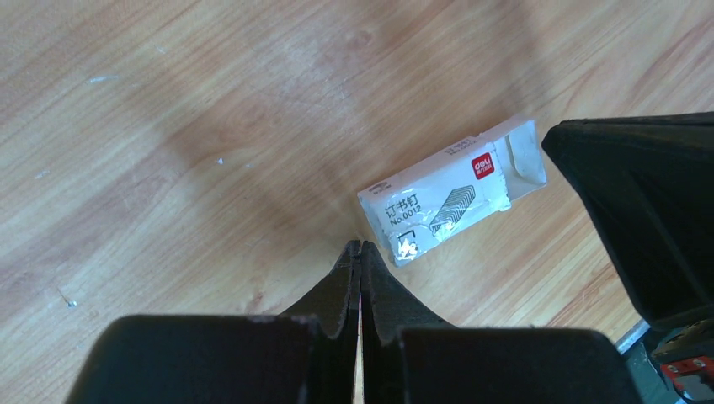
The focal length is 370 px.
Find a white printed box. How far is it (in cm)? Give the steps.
Pixel: (462, 185)
Edges: (440, 150), (477, 221)
Apparent span = sqrt((477 - 440)**2 + (221 - 150)**2) = 80 px
True span ~ 3.2 cm
Distance from the camera = focal length * true span / apparent span = 370 * 3.2 / 80 = 14.8 cm
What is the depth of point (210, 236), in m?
0.13
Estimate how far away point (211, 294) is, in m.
0.14
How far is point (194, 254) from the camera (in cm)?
13.0
